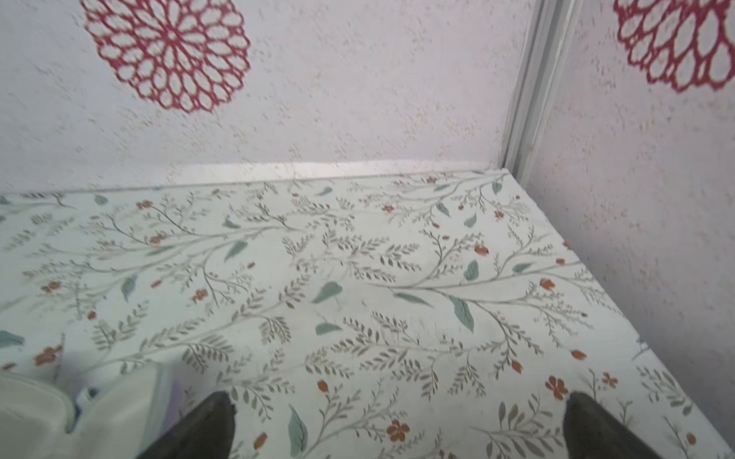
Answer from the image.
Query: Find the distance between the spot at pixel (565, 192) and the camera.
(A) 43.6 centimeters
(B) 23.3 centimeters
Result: A
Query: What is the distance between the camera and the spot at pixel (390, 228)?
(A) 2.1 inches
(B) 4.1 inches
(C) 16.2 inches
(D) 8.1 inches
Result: C
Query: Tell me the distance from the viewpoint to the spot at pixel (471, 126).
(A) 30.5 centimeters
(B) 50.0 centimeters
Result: B
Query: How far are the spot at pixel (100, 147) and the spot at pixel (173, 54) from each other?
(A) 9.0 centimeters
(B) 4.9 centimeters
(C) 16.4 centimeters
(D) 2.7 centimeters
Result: C
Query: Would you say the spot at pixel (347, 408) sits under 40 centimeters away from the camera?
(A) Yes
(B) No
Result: A
